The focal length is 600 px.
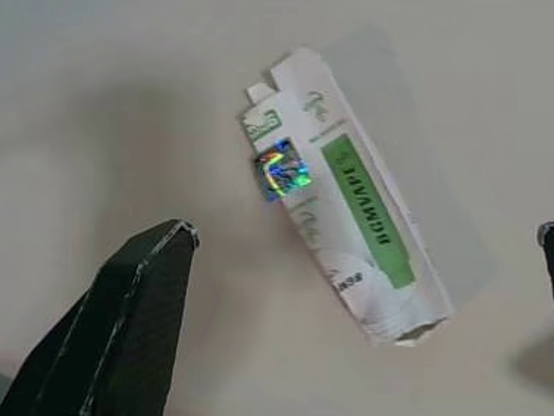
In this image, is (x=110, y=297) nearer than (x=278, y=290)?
Yes

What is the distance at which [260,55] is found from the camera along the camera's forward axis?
324 millimetres

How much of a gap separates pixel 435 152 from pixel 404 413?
4.74 inches

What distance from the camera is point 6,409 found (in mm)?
70

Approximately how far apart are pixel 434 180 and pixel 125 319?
22.1 cm

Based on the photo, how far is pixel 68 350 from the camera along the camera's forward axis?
0.245 ft

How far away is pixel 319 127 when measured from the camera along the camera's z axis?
29.8 cm

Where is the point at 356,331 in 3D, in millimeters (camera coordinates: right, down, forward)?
(37, 57, 278)

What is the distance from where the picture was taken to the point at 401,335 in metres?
0.27

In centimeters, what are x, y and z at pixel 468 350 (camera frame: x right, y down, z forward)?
(8.4, 6.3, 26.1)

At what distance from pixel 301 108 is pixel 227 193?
0.192 feet

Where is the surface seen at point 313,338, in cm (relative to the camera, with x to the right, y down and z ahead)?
(1.7, 6.1, 28.5)

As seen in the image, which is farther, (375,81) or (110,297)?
(375,81)

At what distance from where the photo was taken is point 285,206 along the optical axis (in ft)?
0.99

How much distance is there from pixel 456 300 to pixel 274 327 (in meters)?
0.09

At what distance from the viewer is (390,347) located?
272mm

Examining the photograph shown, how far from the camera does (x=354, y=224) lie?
10.96 inches

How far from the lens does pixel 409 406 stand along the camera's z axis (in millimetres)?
265

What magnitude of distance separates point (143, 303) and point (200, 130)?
0.25m

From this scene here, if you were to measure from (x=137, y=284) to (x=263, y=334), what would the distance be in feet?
0.70
